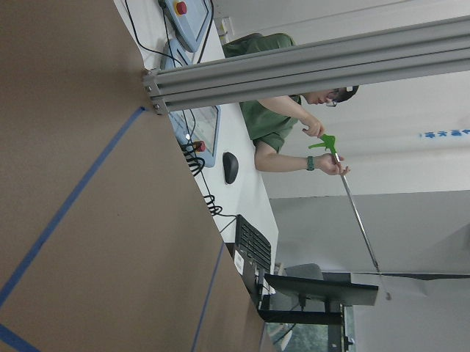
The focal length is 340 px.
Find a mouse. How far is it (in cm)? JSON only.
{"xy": [229, 159], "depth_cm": 102.0}
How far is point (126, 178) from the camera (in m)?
0.48
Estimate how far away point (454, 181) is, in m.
2.12
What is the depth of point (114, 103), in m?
0.47
